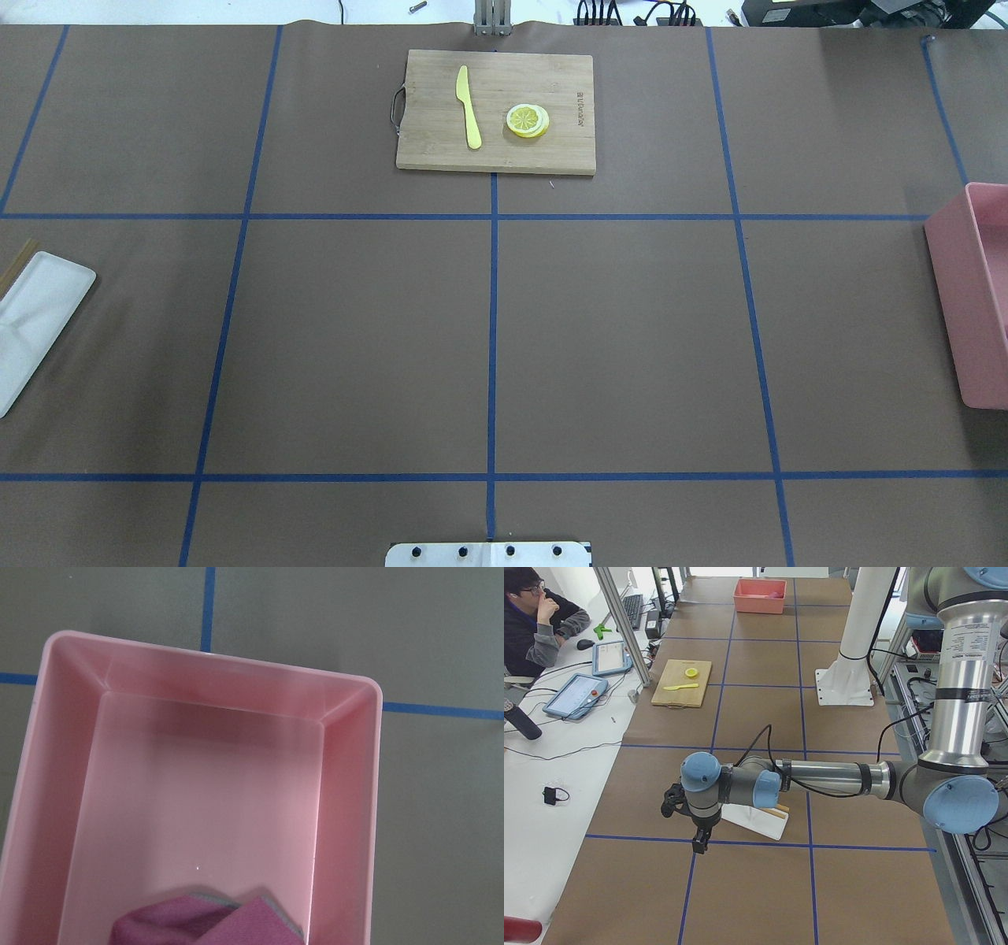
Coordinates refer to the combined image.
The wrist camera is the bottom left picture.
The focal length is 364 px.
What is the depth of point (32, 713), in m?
0.244
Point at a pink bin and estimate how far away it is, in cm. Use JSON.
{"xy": [349, 772], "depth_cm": 30.7}
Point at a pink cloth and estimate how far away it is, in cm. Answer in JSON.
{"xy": [206, 922], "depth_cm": 33.0}
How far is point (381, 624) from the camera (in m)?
0.399
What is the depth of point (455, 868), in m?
0.374
